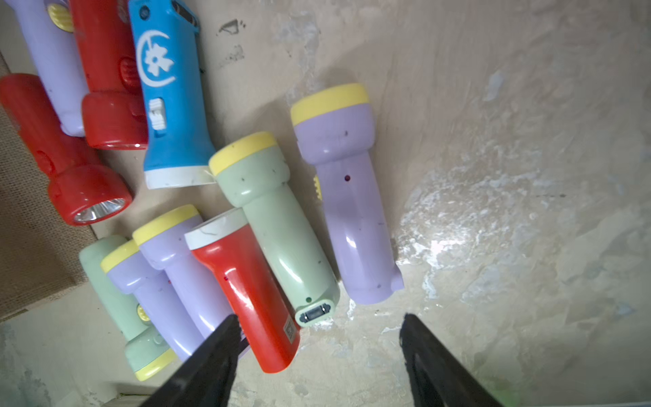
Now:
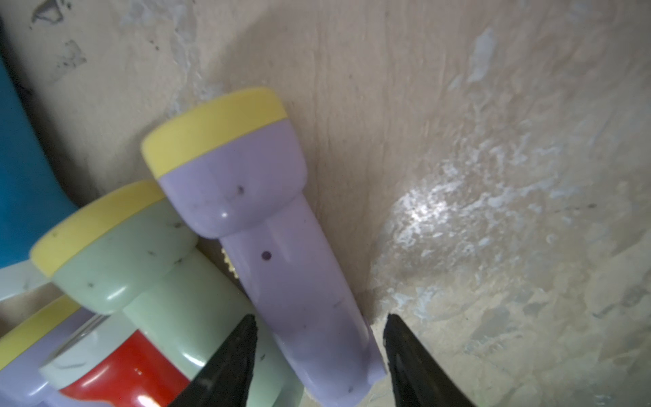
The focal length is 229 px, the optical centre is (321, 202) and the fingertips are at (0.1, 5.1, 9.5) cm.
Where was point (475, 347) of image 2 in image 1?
[470, 297]
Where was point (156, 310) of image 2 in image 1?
[264, 210]
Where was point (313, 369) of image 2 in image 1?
[360, 260]
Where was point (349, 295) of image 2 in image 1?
[386, 225]
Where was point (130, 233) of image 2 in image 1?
[265, 156]
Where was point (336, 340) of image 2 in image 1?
[376, 248]
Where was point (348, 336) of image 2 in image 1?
[384, 250]
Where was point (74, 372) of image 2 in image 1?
[208, 238]
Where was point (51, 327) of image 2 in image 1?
[184, 218]
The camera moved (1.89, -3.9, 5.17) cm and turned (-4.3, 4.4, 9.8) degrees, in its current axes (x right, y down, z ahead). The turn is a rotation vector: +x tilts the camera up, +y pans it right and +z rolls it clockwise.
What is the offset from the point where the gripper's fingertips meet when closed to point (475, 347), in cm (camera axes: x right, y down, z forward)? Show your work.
Match in image 1: (470, 297)
Lens distortion: small
With the camera's turn undone = (470, 297) rotated by (4.3, -4.4, -9.8) degrees = (455, 250)
Disparity in y = 250 - 347 = -97 px
Pixels from centre = 250 - 202 = 48 px
Depth = (focal length · move down - pixels from centre · move ahead) / disparity = (229 · (-3.9) - 48 · 5.17) / (-97) = (-893.1 - 248.16) / (-97) = -1141.26 / (-97) = 11.8 cm
Right of the camera ≈ 8.0 cm
Down from the camera ≈ 7.0 cm
From the fingertips = (right, down, depth) - fingertips = (8.0, 7.0, 11.8) - (0.1, 5.1, 9.5) = (7.9, 1.9, 2.3) cm
If I closed now, would that point be between the fingertips? no
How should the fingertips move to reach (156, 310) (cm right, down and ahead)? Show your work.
Match in image 1: (264, 210)
Lens distortion: small
With the camera's turn undone = (264, 210) rotated by (4.3, -4.4, -9.8) degrees = (246, 204)
Disparity in y = 204 - 310 = -106 px
Pixels from centre = 204 - 202 = 2 px
Depth = (focal length · move down - pixels from centre · move ahead) / disparity = (229 · (-3.9) - 2 · 5.17) / (-106) = (-893.1 - 10.34) / (-106) = -903.44 / (-106) = 8.5 cm
Right of the camera ≈ -6.2 cm
Down from the camera ≈ 3.8 cm
From the fingertips = (right, down, depth) - fingertips = (-6.2, 3.8, 8.5) - (0.1, 5.1, 9.5) = (-6.3, -1.3, -1.0) cm
If I closed now, would that point be between the fingertips? no
